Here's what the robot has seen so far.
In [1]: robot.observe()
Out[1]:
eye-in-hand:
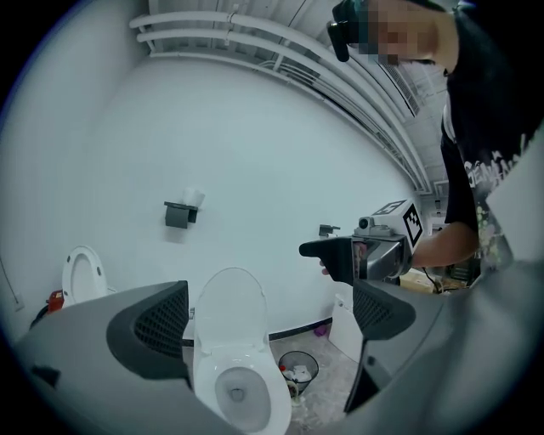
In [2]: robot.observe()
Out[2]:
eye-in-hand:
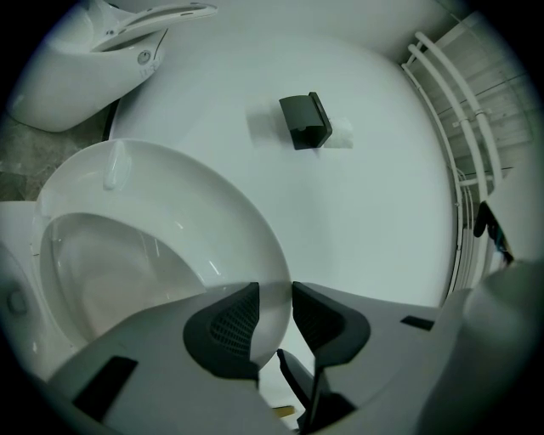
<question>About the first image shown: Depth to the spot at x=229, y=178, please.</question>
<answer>From the lens, the spot at x=229, y=178 is about 0.829 meters away.</answer>
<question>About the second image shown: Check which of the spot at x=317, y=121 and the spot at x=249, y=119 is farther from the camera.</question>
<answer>Of the spot at x=317, y=121 and the spot at x=249, y=119, the more distant from the viewpoint is the spot at x=249, y=119.</answer>
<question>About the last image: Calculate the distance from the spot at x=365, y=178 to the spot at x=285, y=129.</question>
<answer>The straight-line distance between the spot at x=365, y=178 and the spot at x=285, y=129 is 0.379 meters.</answer>
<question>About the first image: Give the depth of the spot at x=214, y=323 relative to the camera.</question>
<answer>The depth of the spot at x=214, y=323 is 0.481 meters.</answer>
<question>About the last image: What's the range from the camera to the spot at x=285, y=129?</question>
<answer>The distance from the camera to the spot at x=285, y=129 is 0.419 meters.</answer>
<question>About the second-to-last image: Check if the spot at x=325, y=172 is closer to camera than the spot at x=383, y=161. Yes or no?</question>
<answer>yes</answer>
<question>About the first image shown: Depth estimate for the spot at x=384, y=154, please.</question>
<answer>The distance between the camera and the spot at x=384, y=154 comes out to 1.738 meters.</answer>
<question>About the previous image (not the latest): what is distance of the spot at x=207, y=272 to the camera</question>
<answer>Measured from the camera, the spot at x=207, y=272 is 0.765 meters away.</answer>
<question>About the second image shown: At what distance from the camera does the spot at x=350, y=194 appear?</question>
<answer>Measured from the camera, the spot at x=350, y=194 is 0.454 meters away.</answer>
